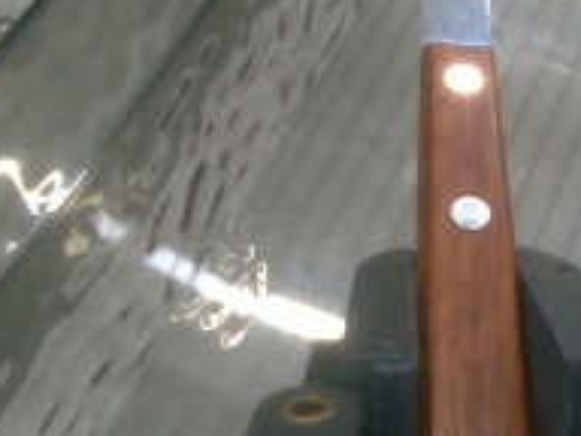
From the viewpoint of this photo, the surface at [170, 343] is 8 inches away.
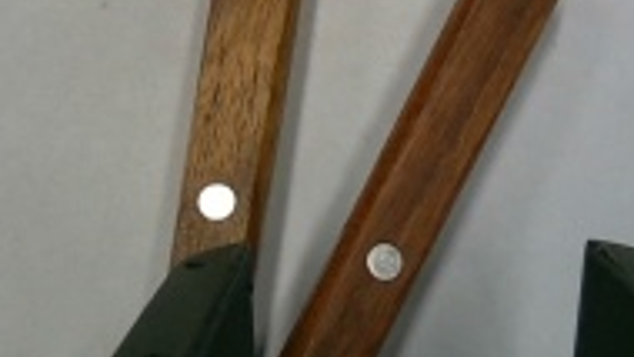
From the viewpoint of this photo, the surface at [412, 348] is 5 inches away.
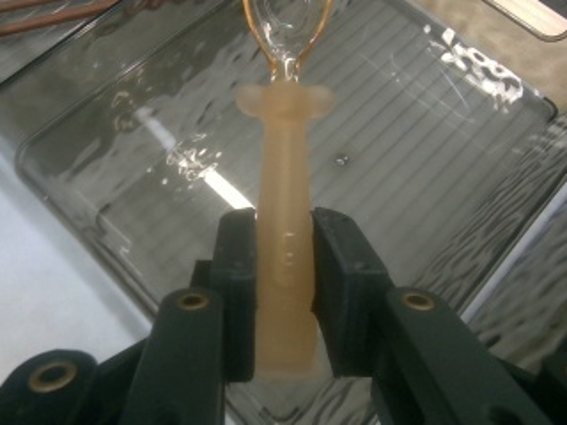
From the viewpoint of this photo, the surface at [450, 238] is 9 inches away.
